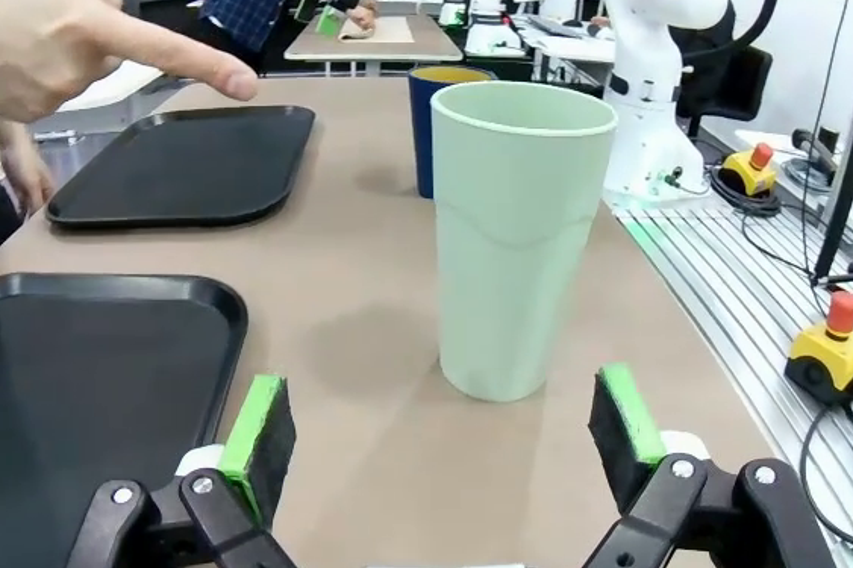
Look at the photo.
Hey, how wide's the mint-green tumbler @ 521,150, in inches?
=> 2.8in.
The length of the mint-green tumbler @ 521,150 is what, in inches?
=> 6.7in.
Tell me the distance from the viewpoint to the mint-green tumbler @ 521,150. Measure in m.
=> 0.216m.
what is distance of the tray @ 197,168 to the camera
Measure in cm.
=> 54.4cm.
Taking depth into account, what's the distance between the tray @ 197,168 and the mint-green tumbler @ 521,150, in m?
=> 0.440m.
